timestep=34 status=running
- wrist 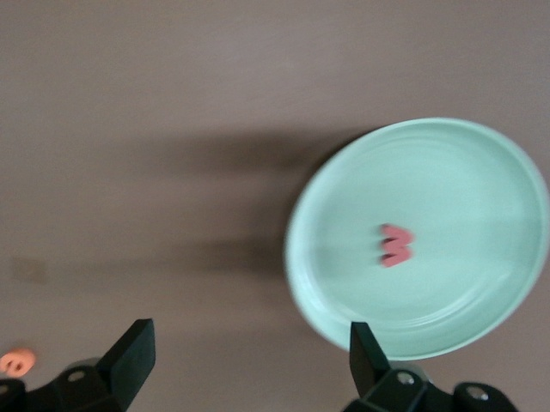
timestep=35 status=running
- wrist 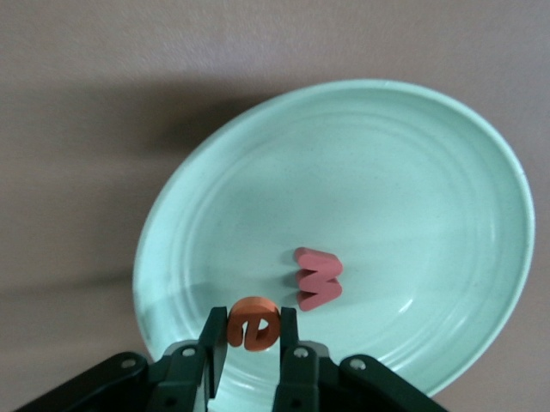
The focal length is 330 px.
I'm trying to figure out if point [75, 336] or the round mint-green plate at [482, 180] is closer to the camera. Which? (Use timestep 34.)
the round mint-green plate at [482, 180]
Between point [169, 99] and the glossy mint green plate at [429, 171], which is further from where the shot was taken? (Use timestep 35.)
the glossy mint green plate at [429, 171]
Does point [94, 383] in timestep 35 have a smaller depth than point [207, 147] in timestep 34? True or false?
true
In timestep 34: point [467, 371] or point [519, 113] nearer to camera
point [519, 113]
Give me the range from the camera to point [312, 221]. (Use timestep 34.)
25.4 cm
